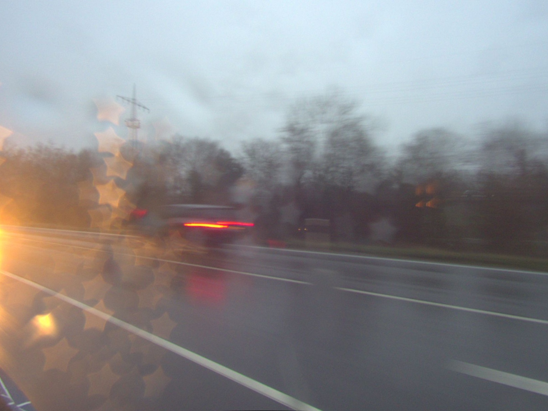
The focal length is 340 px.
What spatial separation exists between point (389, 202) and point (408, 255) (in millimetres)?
7483

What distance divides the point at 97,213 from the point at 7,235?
789 inches

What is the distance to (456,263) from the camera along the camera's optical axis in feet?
30.0

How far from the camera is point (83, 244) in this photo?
1336cm

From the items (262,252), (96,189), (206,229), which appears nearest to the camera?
(206,229)

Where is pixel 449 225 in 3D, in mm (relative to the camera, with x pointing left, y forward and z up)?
(-7906, 15595, -901)

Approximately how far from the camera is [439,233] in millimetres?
15895

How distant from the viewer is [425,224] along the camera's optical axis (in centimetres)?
1683

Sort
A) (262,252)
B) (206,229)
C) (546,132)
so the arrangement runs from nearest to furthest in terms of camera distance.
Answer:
(206,229), (262,252), (546,132)

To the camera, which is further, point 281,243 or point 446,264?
point 281,243

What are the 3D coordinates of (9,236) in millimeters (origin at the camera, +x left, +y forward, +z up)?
(14717, 18737, -1665)

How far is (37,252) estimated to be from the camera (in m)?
11.2

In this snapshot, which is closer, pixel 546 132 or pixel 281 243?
pixel 281 243

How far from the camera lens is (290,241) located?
43.9 feet

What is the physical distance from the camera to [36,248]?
1222cm

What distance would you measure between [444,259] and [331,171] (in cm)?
1757

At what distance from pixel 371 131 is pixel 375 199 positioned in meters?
4.26

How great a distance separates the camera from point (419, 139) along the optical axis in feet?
105

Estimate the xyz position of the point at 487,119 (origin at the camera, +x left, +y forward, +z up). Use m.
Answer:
(-14.28, 23.09, 5.59)

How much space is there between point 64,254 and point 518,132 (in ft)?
77.1

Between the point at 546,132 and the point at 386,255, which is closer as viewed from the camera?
the point at 386,255

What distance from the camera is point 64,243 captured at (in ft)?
46.3

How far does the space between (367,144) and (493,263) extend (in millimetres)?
14593
